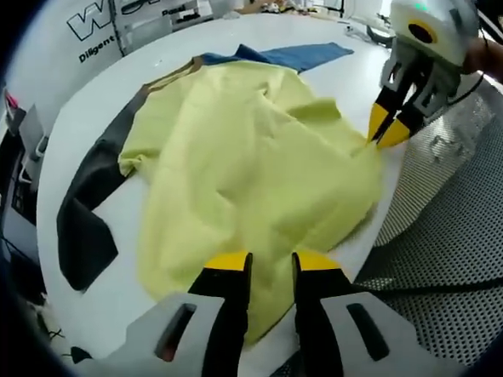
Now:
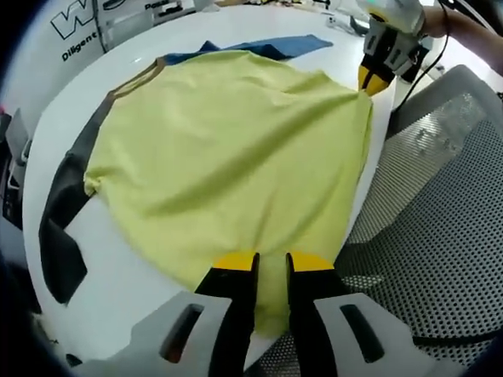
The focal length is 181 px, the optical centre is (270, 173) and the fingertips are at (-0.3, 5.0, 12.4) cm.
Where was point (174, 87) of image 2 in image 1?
[210, 85]
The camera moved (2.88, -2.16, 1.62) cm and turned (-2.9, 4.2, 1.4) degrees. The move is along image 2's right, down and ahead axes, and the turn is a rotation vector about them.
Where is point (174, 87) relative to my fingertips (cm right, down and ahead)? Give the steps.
In image 1: (210, 85)
Lens distortion: too large to triangulate
Estimated depth ≈ 22.1 cm
Right of the camera ≈ -14.3 cm
Down from the camera ≈ -12.9 cm
From the fingertips = (right, down, depth) - fingertips = (-14.3, -12.9, 22.1) - (-0.3, 5.0, 12.4) = (-14.0, -17.9, 9.7) cm
Would closing now pinch that exact spot? no
